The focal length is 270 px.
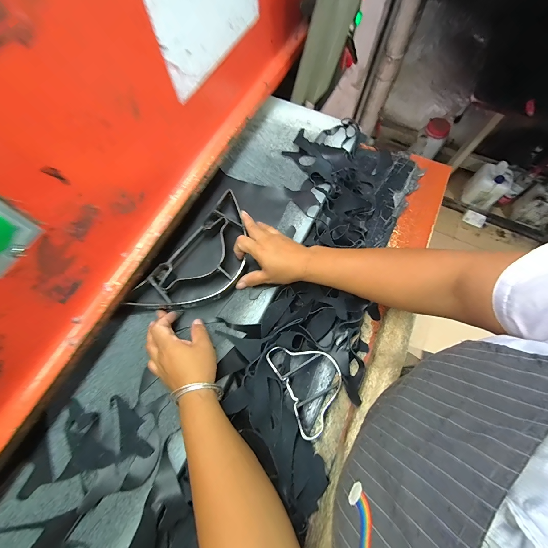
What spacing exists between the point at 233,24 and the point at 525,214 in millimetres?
2036

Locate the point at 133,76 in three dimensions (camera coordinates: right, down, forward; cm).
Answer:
(-15.6, -22.0, 29.6)

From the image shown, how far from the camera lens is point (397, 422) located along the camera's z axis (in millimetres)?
225

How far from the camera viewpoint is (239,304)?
1.477 ft

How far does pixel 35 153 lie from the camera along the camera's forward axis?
0.24 metres

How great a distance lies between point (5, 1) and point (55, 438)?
0.47 meters

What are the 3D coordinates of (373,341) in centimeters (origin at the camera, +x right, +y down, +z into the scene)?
(16.4, 11.3, 43.9)

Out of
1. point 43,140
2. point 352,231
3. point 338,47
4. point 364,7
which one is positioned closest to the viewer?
point 43,140

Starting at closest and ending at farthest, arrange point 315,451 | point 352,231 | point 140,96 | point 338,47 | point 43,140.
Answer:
point 43,140 → point 140,96 → point 315,451 → point 352,231 → point 338,47

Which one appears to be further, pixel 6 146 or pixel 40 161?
pixel 40 161

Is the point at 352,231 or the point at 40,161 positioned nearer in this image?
the point at 40,161

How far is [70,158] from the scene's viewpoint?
0.894 ft

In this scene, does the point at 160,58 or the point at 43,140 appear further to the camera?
the point at 160,58

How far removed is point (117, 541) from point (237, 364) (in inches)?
9.99

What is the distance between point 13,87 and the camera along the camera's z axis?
21.0 cm

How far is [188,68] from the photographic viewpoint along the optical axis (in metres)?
0.37

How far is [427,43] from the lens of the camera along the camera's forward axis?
1.41m

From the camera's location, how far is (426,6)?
127.4 centimetres

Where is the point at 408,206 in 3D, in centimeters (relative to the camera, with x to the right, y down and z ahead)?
(27.5, -13.7, 54.1)

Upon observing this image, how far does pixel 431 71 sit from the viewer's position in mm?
1523

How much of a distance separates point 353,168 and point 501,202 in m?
1.81

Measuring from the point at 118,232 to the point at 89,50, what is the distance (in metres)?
0.20

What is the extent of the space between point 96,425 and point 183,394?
15.8cm
